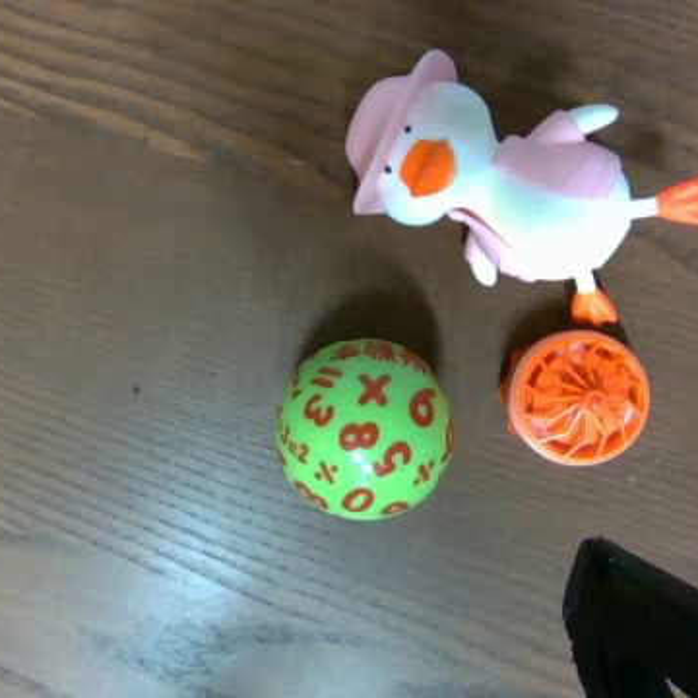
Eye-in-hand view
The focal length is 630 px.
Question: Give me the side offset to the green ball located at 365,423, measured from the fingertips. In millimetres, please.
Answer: Lining my fingers up with the green ball located at 365,423 takes a sideways move of 36 mm to the right.

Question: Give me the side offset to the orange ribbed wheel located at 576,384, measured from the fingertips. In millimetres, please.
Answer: Lining my fingers up with the orange ribbed wheel located at 576,384 takes a sideways move of 121 mm to the right.

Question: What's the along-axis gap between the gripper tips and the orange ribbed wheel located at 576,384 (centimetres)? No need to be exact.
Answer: The remaining forward travel before the fingers are even with the orange ribbed wheel located at 576,384 is 14 cm.

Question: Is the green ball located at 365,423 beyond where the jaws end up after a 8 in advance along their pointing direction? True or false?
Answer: false

